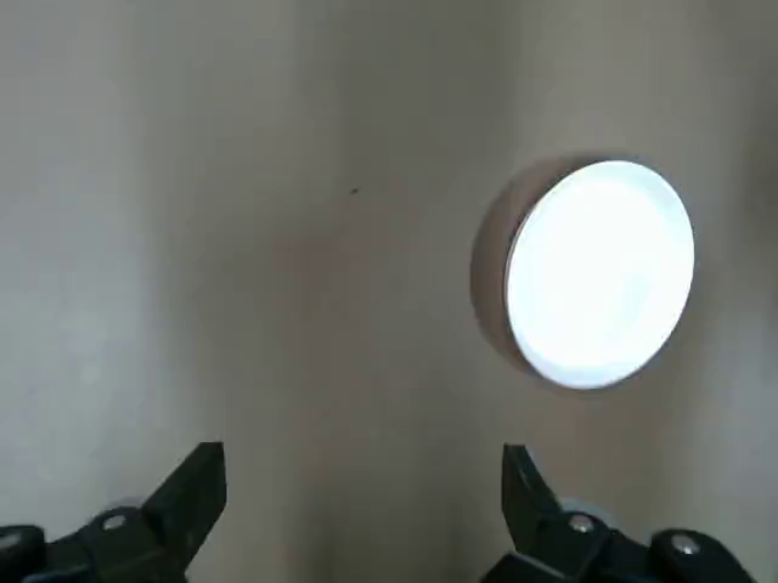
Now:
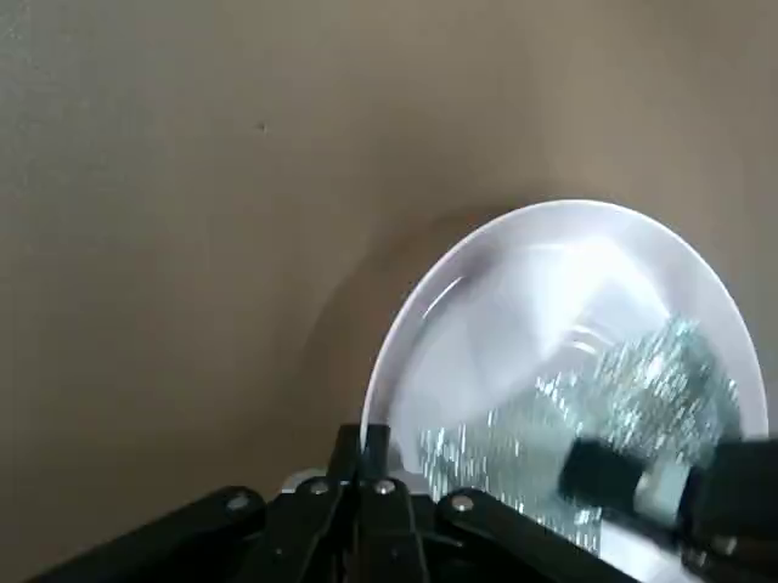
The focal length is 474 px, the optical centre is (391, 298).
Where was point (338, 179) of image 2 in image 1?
[542, 126]
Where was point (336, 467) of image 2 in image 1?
on the gripper
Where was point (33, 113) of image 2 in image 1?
[431, 78]
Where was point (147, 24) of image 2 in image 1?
[479, 38]
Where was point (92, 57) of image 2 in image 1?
[456, 53]
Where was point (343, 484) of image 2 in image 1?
on the gripper
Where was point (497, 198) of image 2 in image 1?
[609, 147]
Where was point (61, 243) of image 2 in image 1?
[432, 139]
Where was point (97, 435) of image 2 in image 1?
[432, 224]
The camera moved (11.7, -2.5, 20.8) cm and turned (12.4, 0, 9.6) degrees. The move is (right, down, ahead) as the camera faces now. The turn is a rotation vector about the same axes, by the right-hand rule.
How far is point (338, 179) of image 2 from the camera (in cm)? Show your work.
Same point in image 1: (542, 126)
Lens distortion: small
With the camera's turn undone = (542, 126) rotated by (-12.4, 0, -9.6) degrees = (513, 214)
Parallax in x = 513 − 338 = 175 px
Pixels from centre = 513 − 391 = 122 px
Depth = (focal length × move right − pixels from centre × move ahead) ÷ parallax = (474 × 11.7 − 122 × 20.8) ÷ 175 = (5545.8 − 2537.6) ÷ 175 = 3008.2 ÷ 175 = 17.2 cm
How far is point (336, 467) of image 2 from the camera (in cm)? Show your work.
Same point in image 1: it moves with the camera, so can't triangulate
Depth by eye ≈ 12.2 cm
